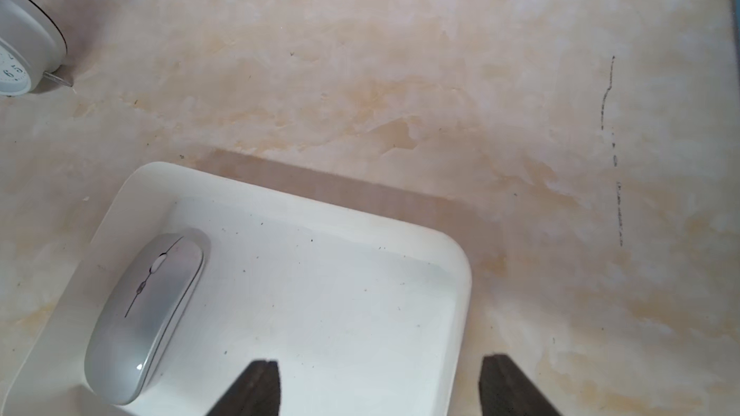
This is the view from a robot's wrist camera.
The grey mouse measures 5.4 cm across.
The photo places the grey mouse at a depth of 25.4 cm.
